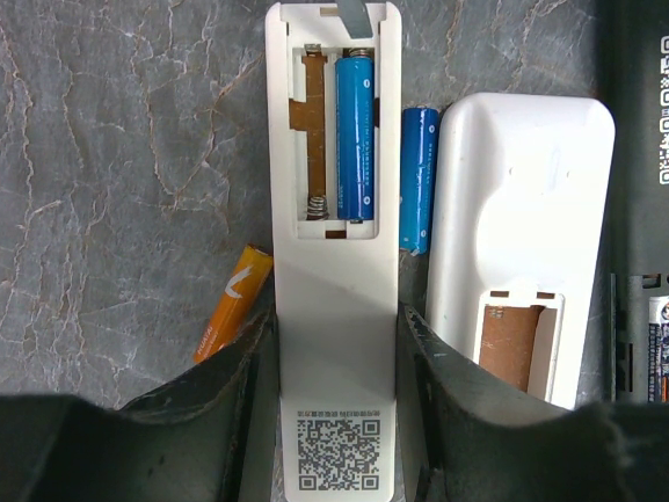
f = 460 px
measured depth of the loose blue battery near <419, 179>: 132 millimetres.
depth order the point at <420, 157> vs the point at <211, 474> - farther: The point at <420, 157>.
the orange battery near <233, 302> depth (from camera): 142 millimetres.
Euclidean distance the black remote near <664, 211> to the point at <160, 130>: 154 millimetres.
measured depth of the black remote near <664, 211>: 131 millimetres.
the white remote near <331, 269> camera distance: 127 millimetres.
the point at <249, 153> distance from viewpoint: 143 millimetres.
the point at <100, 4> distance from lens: 136 millimetres.
